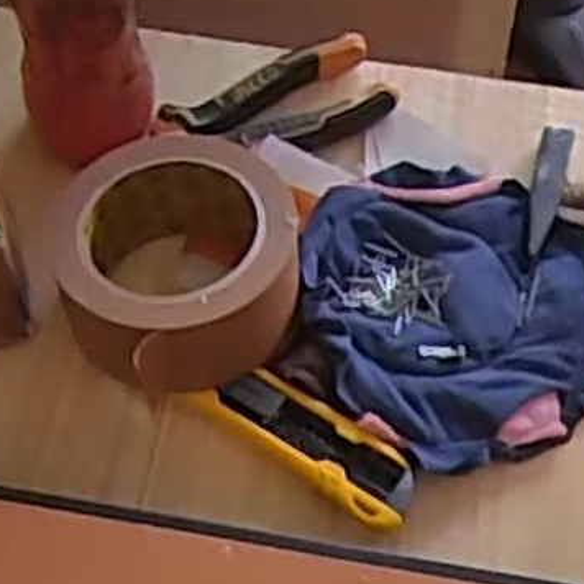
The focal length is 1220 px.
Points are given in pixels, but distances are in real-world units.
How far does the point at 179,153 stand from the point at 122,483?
0.15m

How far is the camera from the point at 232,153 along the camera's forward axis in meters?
0.54

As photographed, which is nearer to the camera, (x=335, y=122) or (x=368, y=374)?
(x=368, y=374)

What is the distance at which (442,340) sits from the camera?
54.3 centimetres

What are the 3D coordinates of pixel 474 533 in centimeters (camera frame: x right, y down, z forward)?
(7.7, 10.2, 51.8)

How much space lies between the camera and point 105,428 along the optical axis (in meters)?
0.53

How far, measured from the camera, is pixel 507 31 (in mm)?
1200

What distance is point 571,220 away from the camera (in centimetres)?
59.2

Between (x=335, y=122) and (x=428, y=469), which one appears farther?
(x=335, y=122)

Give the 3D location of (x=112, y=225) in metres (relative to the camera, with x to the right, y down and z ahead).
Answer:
(-0.082, -0.030, 0.554)

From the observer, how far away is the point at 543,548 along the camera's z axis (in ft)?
1.74

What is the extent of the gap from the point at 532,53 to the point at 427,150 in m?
0.95

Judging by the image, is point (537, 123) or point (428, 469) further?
point (537, 123)

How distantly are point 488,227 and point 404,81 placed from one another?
3.65 inches

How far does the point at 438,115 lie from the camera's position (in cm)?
61.4

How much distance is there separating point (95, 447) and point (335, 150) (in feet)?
0.61

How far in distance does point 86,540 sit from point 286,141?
219 mm

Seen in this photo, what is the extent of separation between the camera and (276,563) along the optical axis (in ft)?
1.52

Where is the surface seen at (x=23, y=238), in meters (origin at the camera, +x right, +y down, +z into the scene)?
(-0.125, -0.025, 0.564)

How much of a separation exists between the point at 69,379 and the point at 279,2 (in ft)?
2.13

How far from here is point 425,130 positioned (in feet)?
1.99
